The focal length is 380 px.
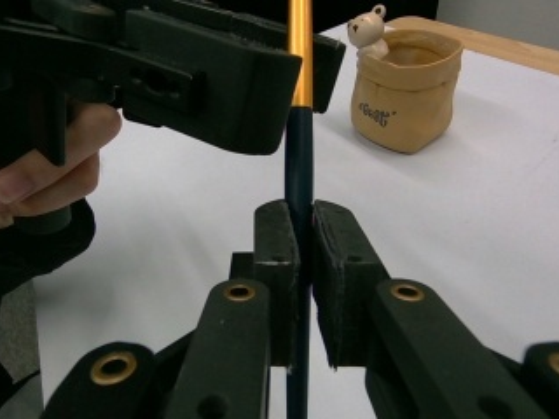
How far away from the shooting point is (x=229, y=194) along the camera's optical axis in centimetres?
31.2

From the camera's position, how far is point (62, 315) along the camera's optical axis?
24.4cm

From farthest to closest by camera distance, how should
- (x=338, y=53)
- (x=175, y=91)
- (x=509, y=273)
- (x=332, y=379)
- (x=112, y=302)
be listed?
(x=112, y=302), (x=509, y=273), (x=332, y=379), (x=338, y=53), (x=175, y=91)

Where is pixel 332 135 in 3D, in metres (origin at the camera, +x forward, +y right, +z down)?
(0.356, 0.049, -0.069)

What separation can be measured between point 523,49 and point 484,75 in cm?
12.1

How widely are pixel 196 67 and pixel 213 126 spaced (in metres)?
0.013

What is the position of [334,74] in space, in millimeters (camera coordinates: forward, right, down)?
(128, 18, -46)

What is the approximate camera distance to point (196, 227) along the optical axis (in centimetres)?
28.9

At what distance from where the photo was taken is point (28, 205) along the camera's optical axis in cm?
15.9

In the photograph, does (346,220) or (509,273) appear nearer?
(346,220)

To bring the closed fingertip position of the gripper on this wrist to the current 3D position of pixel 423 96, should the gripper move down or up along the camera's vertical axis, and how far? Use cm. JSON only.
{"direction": "up", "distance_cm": 9.3}

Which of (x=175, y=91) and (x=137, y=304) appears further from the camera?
(x=137, y=304)

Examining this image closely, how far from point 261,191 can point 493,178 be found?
0.574 feet

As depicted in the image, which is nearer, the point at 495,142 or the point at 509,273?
the point at 509,273

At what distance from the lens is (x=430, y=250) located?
0.801 ft

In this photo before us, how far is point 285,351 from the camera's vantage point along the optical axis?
0.248 ft

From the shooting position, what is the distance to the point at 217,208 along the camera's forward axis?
0.989 ft

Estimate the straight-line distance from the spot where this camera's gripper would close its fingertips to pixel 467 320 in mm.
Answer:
145

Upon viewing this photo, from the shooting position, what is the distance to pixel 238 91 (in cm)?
7.9

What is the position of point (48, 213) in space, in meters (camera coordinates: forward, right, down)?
(0.171, -0.108, 0.002)

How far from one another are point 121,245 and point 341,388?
190mm

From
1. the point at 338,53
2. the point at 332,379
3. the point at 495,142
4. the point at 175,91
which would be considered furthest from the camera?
the point at 495,142

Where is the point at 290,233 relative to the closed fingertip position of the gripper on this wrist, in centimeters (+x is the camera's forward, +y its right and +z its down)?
(-3.1, -0.2, -0.3)

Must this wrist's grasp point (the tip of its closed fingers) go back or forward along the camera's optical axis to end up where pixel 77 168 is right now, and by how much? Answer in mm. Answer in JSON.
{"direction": "forward", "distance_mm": 50}

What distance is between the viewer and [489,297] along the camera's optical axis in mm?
215

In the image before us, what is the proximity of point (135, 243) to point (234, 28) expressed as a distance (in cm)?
20.2

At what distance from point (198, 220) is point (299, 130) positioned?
220 mm
